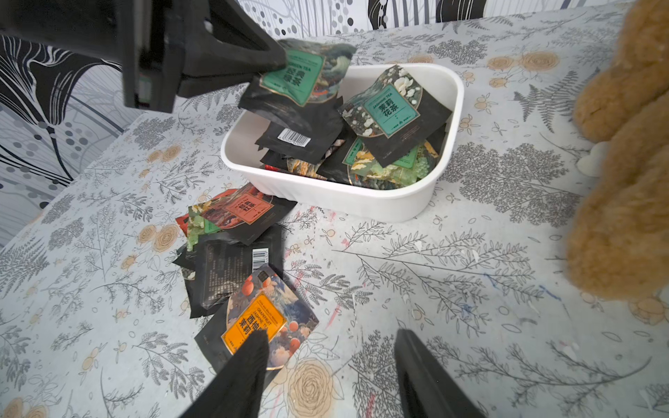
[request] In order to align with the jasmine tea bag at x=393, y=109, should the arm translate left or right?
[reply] Right
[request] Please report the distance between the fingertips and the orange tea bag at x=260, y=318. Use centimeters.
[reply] 14.4 cm
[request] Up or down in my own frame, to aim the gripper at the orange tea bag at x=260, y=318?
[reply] Down
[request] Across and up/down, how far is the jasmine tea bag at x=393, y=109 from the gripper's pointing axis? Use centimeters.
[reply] Right 6.0 cm; up 6.6 cm
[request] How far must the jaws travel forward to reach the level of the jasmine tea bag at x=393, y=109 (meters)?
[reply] 0.193 m
